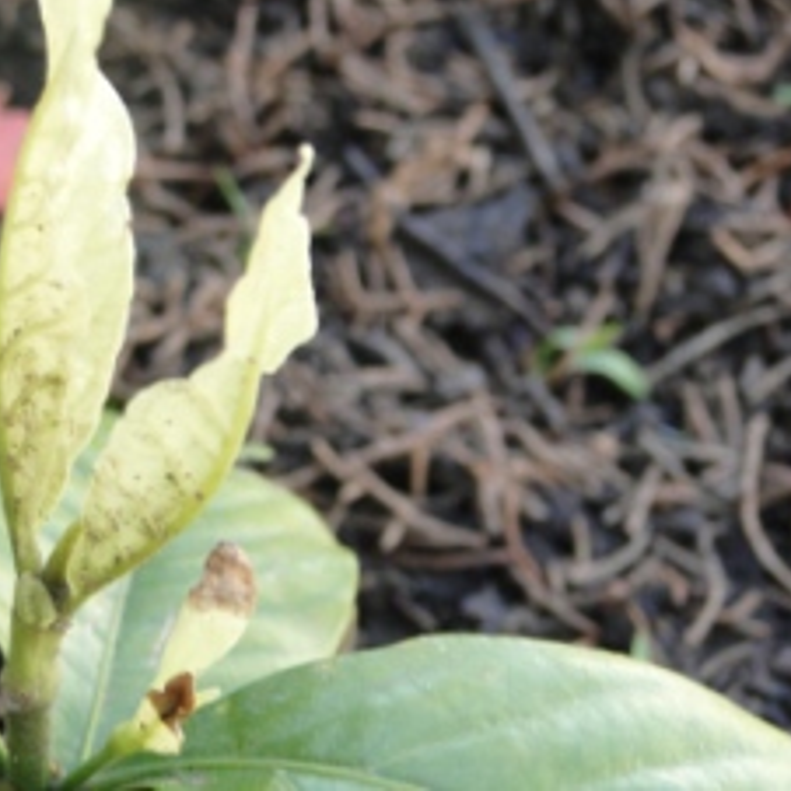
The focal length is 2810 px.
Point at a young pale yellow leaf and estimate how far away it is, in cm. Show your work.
Location: (194, 411)
Endpoints: (75, 603), (313, 155)
Apparent span = √((313 - 75)² + (603 - 155)²) = 507 px
True span ≈ 6.0 cm
Distance = focal length · true span / apparent span = 2810 · 6.0 / 507 = 33.3 cm
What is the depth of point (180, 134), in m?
0.65
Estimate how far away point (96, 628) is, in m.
0.43
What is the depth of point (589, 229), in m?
0.63
